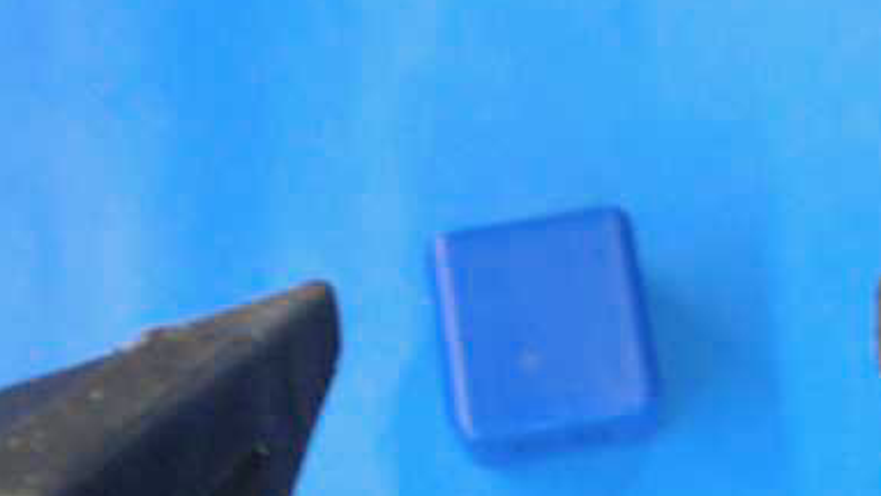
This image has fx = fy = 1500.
the blue block grasp width: 37 mm
the blue block depth (from camera): 279 mm
